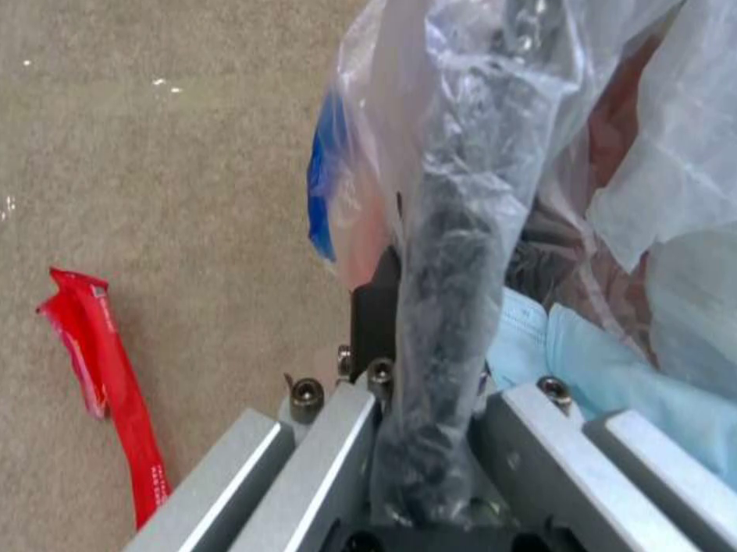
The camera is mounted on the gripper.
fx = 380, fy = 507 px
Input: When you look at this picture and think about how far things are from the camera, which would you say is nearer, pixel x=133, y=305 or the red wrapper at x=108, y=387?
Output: The red wrapper at x=108, y=387.
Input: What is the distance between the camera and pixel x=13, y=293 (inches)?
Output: 16.7 inches.
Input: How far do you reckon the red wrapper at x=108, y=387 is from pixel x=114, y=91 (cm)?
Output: 31.3 centimeters.
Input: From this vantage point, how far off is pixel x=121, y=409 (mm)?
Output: 373 millimeters.
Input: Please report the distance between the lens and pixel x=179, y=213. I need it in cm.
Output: 47.8 centimeters.
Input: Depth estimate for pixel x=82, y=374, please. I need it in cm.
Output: 37.8 centimeters.
